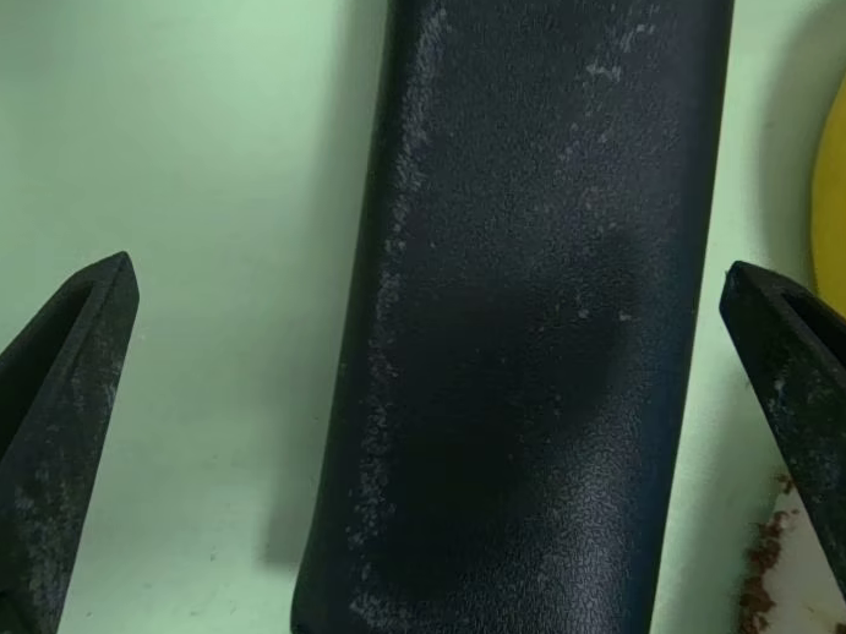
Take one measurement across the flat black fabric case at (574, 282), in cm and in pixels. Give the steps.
True size ≈ 6.7 cm
Endpoints: (357, 252), (697, 300)
Size in pixels = sqrt((697 - 357)^2 + (300 - 252)^2) = 343 px
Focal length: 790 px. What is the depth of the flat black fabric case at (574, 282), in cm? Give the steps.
Depth = focal length * true size / size in pixels = 790 * 6.7 / 343 = 15.4 cm
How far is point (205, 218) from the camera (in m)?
0.19
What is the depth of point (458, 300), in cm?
15.0
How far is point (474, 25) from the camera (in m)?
0.15
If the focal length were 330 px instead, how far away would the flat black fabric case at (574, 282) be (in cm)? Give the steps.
Depth = focal length * true size / size in pixels = 330 * 6.7 / 343 = 6.4 cm
